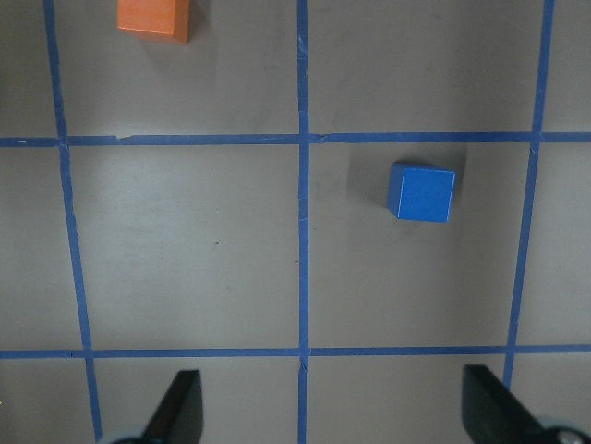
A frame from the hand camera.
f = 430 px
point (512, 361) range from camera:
0.496 meters
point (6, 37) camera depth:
0.415 meters
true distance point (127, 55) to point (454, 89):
0.325 meters
